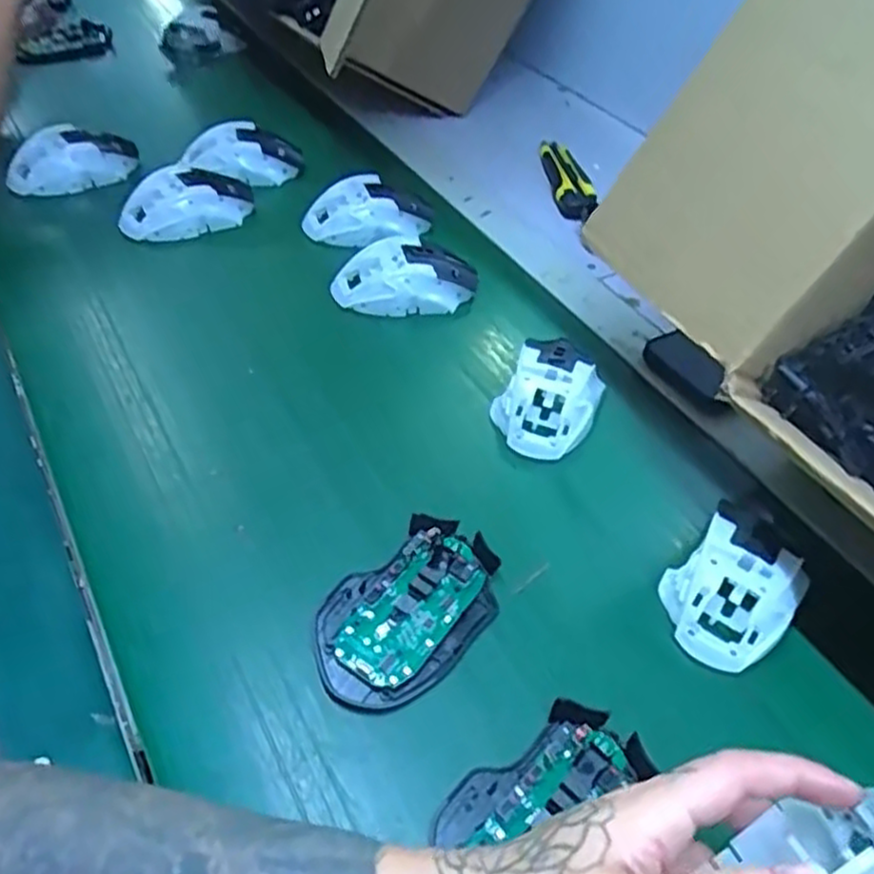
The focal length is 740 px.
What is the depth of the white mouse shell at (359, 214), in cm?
67.1
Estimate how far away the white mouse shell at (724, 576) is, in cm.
41.8
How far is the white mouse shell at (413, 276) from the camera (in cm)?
59.9
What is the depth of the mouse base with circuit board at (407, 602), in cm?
40.0
